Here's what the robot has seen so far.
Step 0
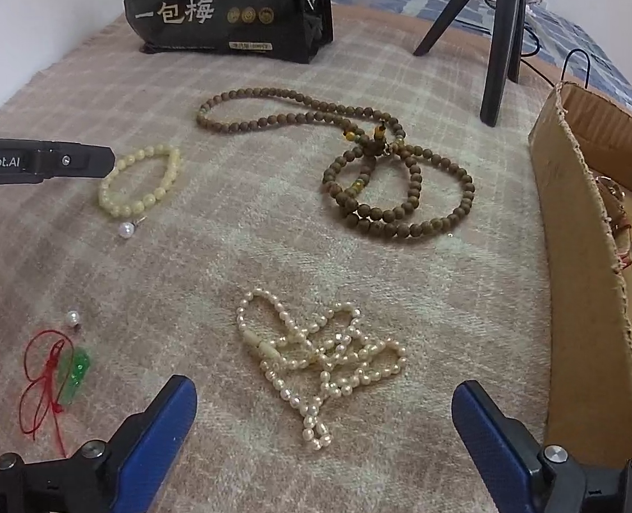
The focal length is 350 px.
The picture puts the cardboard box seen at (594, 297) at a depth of 10.2 centimeters.
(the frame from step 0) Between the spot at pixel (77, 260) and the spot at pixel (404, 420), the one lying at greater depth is the spot at pixel (77, 260).
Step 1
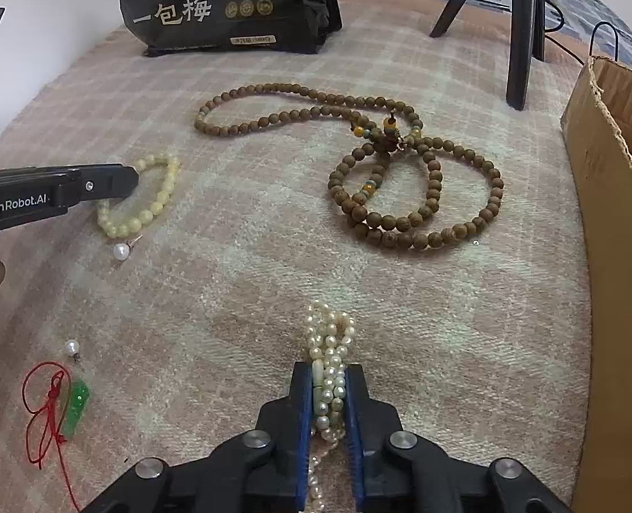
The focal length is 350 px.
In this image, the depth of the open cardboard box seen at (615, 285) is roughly 9.5 centimeters.
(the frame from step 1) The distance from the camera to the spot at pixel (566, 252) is 13.6 centimeters.
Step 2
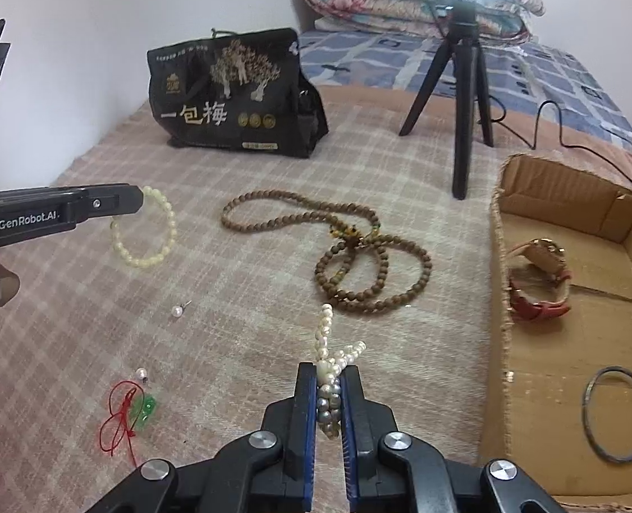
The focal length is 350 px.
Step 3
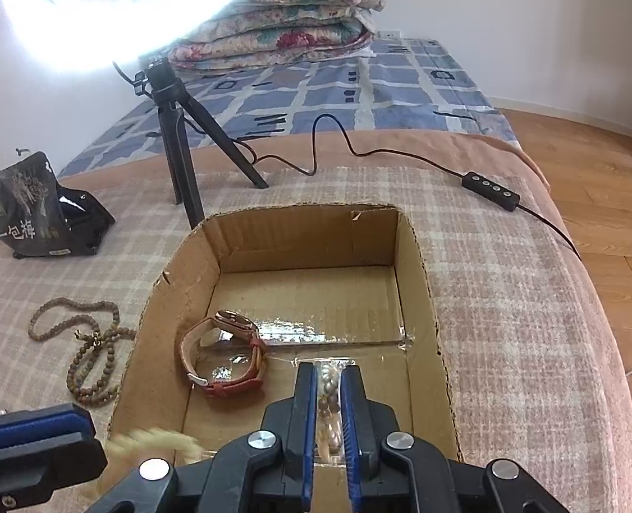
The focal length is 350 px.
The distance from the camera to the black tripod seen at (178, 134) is 29.5 centimeters.
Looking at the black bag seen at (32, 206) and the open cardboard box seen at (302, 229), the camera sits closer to the open cardboard box.
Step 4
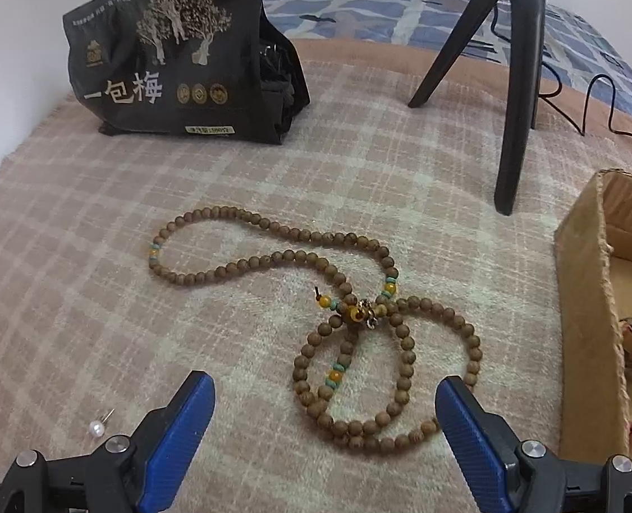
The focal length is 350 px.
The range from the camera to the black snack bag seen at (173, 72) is 23.3 centimeters.
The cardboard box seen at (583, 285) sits 12.4 centimeters from the camera.
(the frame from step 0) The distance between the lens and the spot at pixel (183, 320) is 14.5 centimeters.
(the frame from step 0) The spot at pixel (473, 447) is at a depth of 8.4 centimeters.
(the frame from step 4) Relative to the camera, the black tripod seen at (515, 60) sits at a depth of 16.3 centimeters.
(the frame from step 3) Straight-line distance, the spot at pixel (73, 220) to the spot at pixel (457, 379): 43.4 centimeters.
